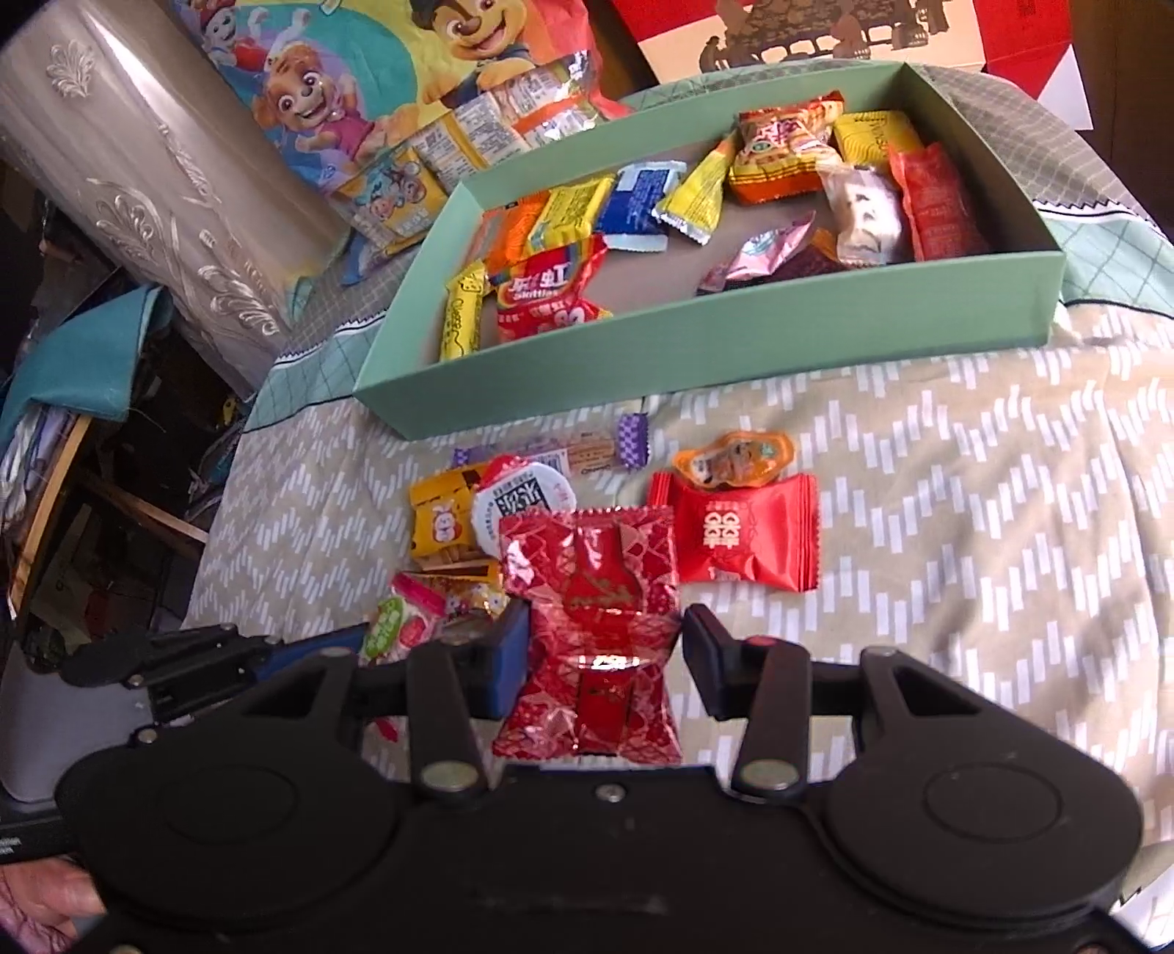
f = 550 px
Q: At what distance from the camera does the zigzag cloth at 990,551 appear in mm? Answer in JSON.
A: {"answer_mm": 169}
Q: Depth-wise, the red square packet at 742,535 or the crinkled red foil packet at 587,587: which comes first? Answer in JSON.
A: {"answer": "crinkled red foil packet"}
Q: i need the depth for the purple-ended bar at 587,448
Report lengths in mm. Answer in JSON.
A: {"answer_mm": 266}
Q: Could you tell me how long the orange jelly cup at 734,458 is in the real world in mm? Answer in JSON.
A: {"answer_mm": 53}
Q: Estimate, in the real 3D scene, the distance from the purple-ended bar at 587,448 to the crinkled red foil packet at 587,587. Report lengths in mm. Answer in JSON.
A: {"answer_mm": 139}
